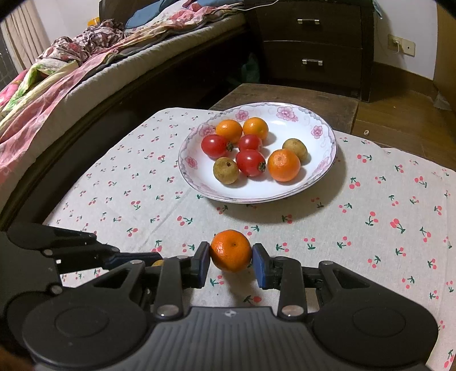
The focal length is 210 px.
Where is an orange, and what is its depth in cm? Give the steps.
Location: (230, 247)
Edges: (224, 231), (237, 271)
Apparent size = √((237 - 224)² + (271 - 231)²) = 42 px
Actual size ≈ 2.9 cm
Depth = focal length · actual size / apparent size = 210 · 2.9 / 42 = 14.5 cm
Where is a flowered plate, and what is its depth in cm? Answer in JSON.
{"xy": [287, 121], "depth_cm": 27.8}
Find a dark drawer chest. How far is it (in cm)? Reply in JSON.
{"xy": [315, 44], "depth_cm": 67.9}
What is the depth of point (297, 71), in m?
0.833
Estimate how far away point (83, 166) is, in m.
0.366
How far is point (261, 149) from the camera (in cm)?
26.4
